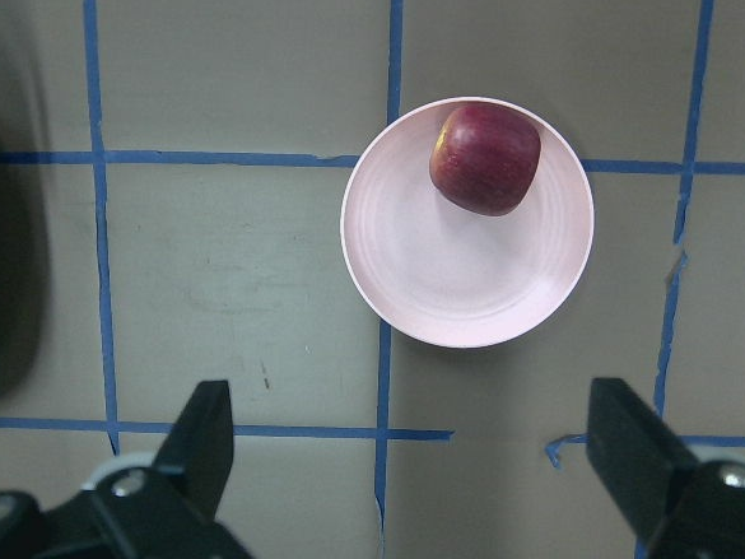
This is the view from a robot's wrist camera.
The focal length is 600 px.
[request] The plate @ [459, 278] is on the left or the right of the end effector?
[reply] right
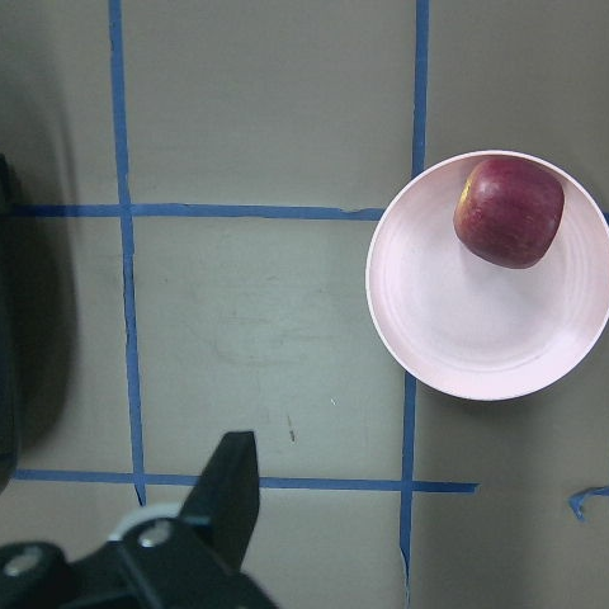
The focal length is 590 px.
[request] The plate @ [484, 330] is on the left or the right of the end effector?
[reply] right
